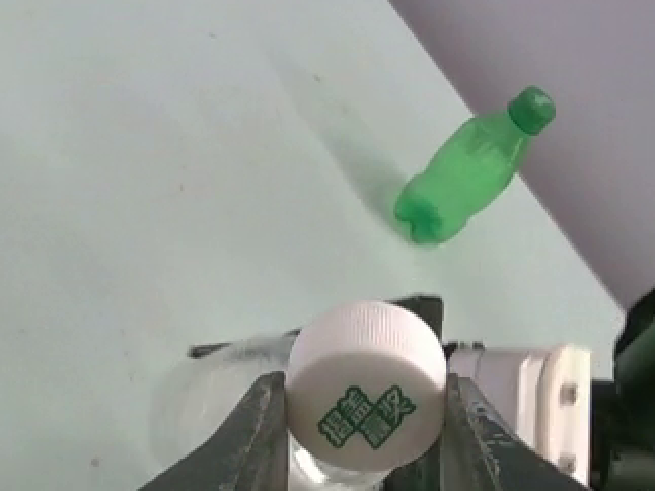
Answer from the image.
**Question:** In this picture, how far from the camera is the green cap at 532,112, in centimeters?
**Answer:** approximately 57 cm

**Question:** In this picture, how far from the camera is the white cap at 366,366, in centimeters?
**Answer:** approximately 13 cm

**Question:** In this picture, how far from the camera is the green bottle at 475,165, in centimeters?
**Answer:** approximately 61 cm

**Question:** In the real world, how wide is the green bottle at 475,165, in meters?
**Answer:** approximately 0.06 m

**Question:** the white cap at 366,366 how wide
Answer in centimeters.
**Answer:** approximately 3 cm

